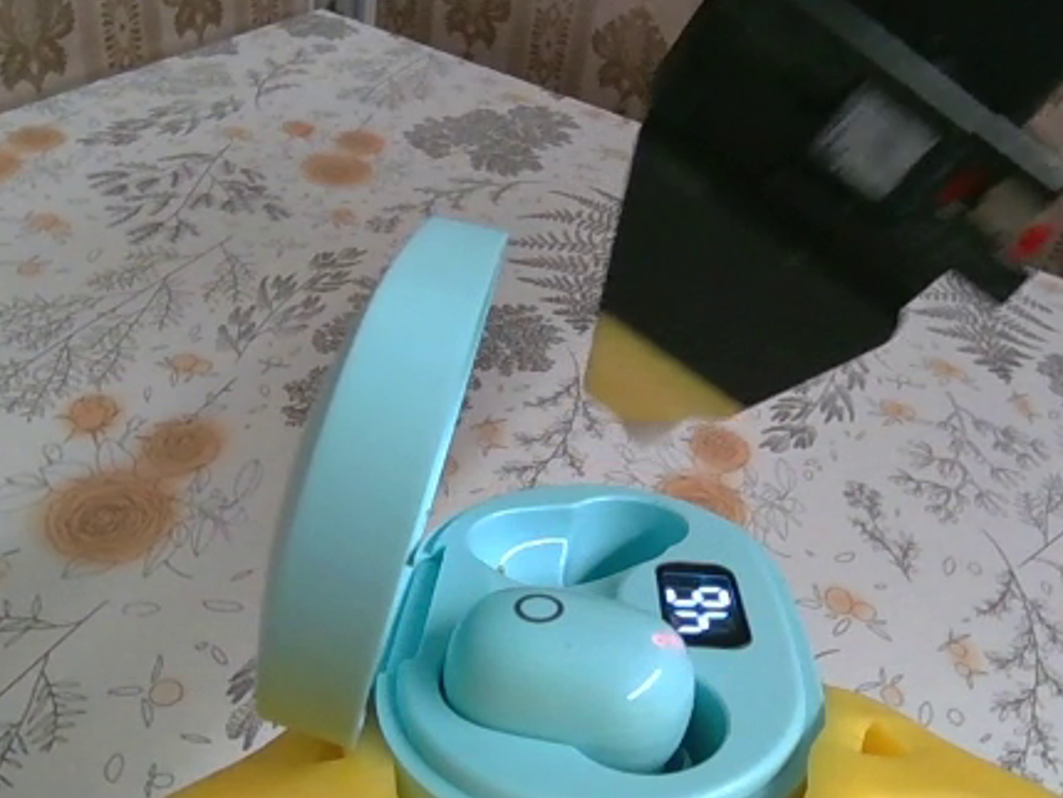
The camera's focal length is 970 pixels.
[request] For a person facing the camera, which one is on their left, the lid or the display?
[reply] The display.
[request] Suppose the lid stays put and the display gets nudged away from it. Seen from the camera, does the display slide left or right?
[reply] Right.
